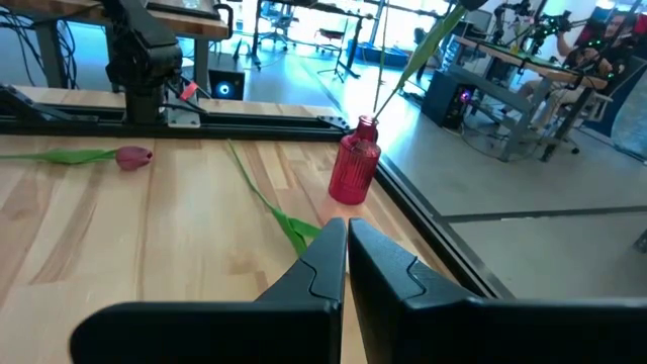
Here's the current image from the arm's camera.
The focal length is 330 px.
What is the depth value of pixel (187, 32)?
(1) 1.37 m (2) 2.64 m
1
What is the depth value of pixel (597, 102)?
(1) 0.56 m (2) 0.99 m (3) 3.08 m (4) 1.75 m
3
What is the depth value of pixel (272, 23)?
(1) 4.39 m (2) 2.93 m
1
